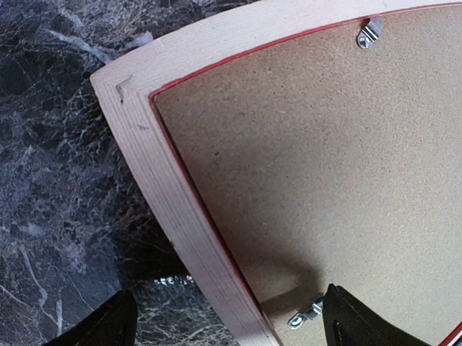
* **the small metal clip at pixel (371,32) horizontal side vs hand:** right
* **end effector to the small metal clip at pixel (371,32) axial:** 2in
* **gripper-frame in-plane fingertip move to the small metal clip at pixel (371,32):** right: 3in, up: 4in
